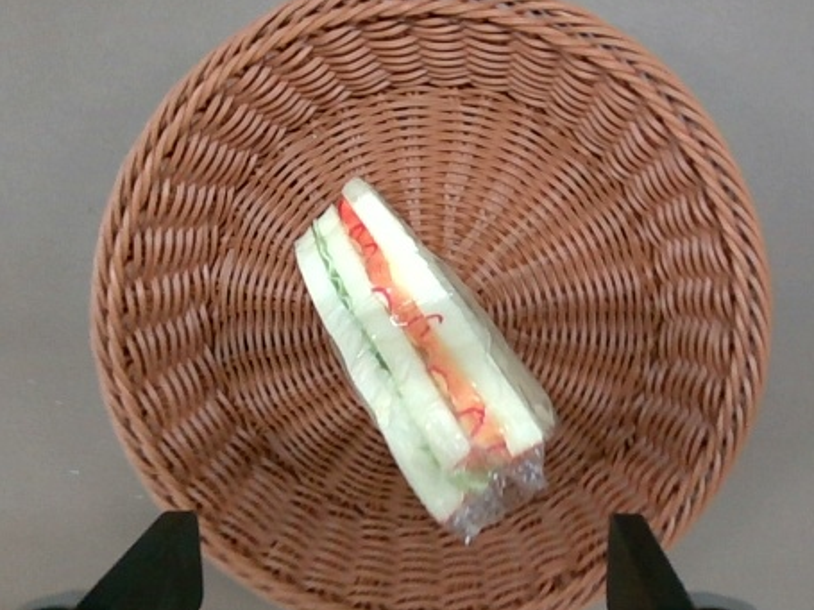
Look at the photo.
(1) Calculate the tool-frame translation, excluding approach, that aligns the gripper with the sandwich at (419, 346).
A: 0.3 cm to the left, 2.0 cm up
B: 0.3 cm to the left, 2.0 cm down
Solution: A
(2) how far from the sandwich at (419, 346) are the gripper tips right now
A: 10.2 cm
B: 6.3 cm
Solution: A
